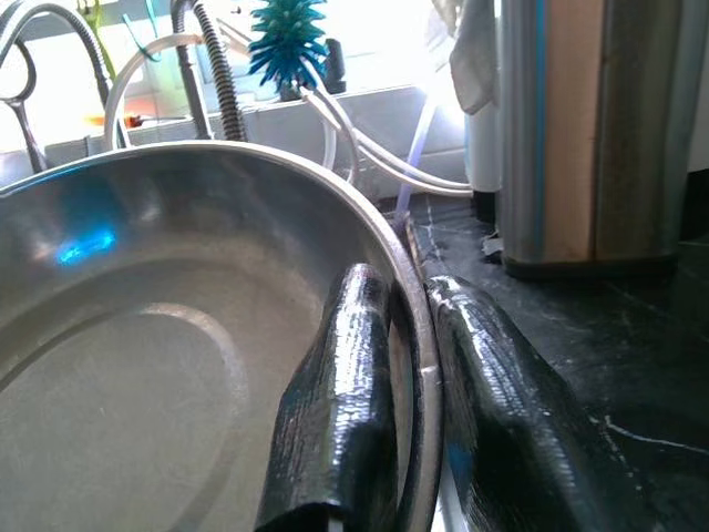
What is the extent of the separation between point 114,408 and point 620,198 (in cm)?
28.3

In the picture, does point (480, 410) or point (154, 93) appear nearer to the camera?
point (480, 410)

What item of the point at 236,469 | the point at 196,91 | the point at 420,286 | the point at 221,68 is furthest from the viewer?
the point at 196,91

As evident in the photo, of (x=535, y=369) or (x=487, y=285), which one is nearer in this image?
(x=535, y=369)

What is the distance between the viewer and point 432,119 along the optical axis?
18.46 inches

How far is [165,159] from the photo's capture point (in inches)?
6.45

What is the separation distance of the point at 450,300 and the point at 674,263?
275 millimetres

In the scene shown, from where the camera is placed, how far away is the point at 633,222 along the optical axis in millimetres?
268

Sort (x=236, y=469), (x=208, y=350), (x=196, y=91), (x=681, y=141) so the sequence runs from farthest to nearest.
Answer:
(x=196, y=91) → (x=681, y=141) → (x=208, y=350) → (x=236, y=469)

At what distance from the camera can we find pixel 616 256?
28.0cm

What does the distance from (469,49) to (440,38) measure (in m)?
0.125

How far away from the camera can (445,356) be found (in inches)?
3.12

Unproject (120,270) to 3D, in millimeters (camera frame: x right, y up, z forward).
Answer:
(-94, -5, 177)

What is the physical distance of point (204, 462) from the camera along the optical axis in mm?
121

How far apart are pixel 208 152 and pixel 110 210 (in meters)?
0.051

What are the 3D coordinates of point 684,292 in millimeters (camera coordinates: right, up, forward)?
(195, -20, 254)

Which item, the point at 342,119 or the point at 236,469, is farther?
the point at 342,119

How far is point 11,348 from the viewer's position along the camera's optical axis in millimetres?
162

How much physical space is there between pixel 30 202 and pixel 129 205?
35 millimetres

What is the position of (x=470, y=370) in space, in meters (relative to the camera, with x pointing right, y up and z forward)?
(0.018, -0.017, 0.066)

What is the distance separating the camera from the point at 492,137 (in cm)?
36.4

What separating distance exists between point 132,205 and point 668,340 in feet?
0.845

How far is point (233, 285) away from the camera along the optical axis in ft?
0.534
